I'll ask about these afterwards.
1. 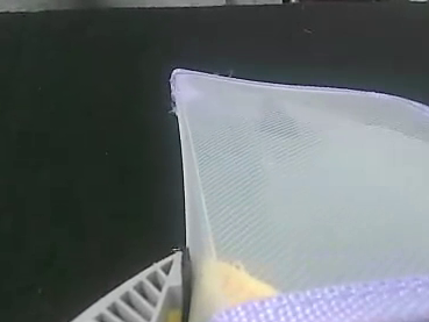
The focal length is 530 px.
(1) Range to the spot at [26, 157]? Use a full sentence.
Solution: The spot at [26, 157] lies at roughly 30.8 centimetres from the camera.
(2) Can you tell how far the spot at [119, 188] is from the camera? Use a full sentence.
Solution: The camera sees the spot at [119, 188] at a depth of 28.9 centimetres.
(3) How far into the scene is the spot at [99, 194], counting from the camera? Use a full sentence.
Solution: The depth of the spot at [99, 194] is 28.6 centimetres.
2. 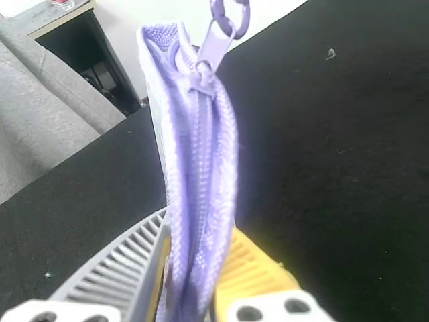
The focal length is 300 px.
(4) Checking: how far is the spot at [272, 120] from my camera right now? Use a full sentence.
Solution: The spot at [272, 120] sits 37.5 centimetres from the camera.
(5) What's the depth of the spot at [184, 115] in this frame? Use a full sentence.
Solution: By my estimate, the spot at [184, 115] is 10.6 centimetres from the camera.
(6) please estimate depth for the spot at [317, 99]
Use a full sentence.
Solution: The distance from the camera to the spot at [317, 99] is 37.3 centimetres.
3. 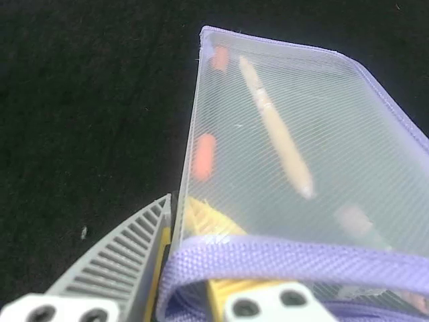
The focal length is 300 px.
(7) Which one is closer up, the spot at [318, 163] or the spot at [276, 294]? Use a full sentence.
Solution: When the spot at [318, 163] and the spot at [276, 294] are compared by distance to the camera, the closer is the spot at [276, 294].
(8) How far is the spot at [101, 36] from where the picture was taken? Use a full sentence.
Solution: The spot at [101, 36] has a depth from the camera of 23.4 centimetres.
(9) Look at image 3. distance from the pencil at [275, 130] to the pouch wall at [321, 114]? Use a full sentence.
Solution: The pencil at [275, 130] and the pouch wall at [321, 114] sit about 4.3 centimetres from each other.
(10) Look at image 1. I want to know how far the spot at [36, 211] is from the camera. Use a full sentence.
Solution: The range from the camera to the spot at [36, 211] is 27.9 centimetres.
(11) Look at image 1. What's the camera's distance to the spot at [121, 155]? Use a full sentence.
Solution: Along the camera's viewing axis, the spot at [121, 155] is 30.8 centimetres out.
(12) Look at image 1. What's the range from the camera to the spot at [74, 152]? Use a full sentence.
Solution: Measured from the camera, the spot at [74, 152] is 31.0 centimetres away.
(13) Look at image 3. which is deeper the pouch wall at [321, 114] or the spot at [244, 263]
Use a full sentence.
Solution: Of the pouch wall at [321, 114] and the spot at [244, 263], the camera is farther from the pouch wall at [321, 114].
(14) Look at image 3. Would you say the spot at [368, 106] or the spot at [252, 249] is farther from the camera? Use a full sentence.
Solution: When the spot at [368, 106] and the spot at [252, 249] are compared by camera distance, the farther is the spot at [368, 106].
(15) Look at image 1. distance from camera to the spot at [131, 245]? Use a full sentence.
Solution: From where the picture was taken, the spot at [131, 245] is about 26.2 centimetres away.
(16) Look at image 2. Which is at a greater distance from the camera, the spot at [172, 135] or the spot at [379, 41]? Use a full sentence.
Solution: Comparing the spot at [172, 135] with the spot at [379, 41], the object at greater depth is the spot at [379, 41].
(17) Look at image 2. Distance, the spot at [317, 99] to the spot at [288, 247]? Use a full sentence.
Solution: The vector from the spot at [317, 99] to the spot at [288, 247] has a length of 19.4 centimetres.
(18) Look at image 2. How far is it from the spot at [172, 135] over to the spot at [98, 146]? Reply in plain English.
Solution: Straight-line distance, the spot at [172, 135] to the spot at [98, 146]: 40.1 centimetres.
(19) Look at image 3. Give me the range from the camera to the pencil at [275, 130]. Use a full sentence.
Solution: In camera coordinates, the pencil at [275, 130] has a depth of 21.6 centimetres.
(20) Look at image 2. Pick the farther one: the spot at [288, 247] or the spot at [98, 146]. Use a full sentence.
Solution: Between the spot at [98, 146] and the spot at [288, 247], the one that lies farther from the camera is the spot at [98, 146].
